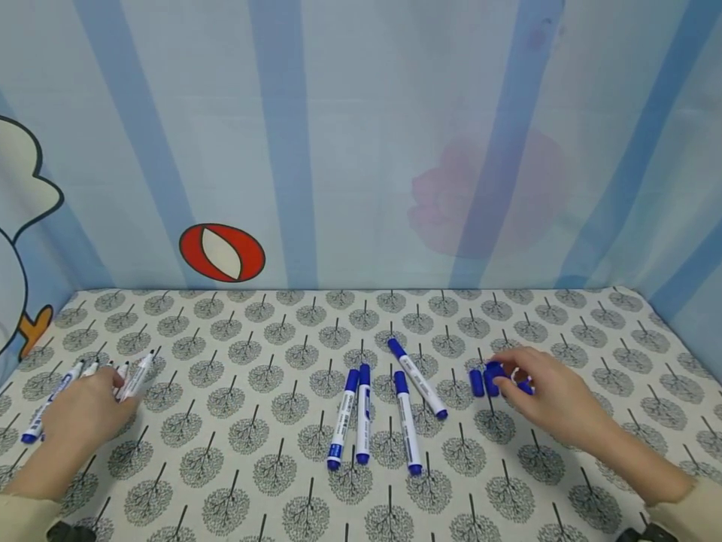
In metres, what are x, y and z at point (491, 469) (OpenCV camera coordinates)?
(0.151, 0.255, 0.463)

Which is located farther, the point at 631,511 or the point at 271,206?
the point at 271,206

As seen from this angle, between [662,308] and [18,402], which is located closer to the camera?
[18,402]

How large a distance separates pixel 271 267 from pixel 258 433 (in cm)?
29.4

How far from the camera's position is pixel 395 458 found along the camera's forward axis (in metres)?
0.47

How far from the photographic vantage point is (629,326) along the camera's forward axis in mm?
657

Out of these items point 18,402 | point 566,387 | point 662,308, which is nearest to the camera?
point 566,387

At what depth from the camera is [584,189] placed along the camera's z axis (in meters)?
0.57

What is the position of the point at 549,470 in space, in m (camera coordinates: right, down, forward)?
(0.218, 0.255, 0.465)

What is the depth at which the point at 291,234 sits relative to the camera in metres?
0.61

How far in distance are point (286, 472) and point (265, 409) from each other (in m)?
0.09

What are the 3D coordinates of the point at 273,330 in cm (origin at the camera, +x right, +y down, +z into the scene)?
(-14.0, 10.5, 61.2)

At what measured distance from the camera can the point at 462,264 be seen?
26.54 inches

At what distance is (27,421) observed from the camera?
46.7 cm

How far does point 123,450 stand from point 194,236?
34.2cm

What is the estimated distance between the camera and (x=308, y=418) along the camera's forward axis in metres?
0.50

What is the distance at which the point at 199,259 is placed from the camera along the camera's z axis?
2.110 feet

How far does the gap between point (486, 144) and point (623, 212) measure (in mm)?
262

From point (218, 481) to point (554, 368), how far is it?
0.40m

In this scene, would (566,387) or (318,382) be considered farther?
(318,382)

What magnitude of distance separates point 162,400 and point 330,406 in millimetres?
227

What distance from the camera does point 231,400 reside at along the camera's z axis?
51.3 cm

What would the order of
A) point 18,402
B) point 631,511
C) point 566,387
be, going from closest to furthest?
1. point 566,387
2. point 631,511
3. point 18,402
